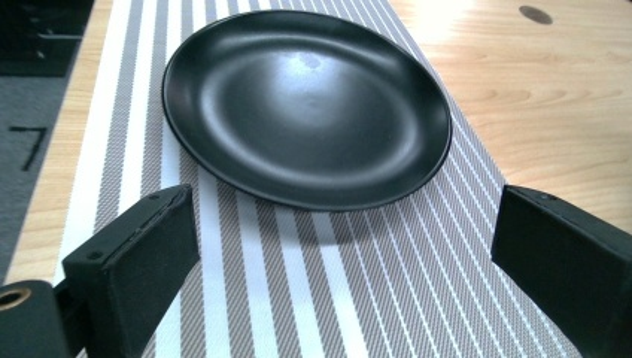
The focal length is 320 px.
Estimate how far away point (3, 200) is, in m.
0.845
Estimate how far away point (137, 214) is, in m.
0.072
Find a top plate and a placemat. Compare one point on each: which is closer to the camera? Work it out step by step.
Top plate: pixel (307, 111), depth ≈ 26.3 cm
Placemat: pixel (376, 282), depth ≈ 19.1 cm
Comparison: 19.1 < 26.3
Closer to the camera: placemat
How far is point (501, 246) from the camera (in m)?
0.086
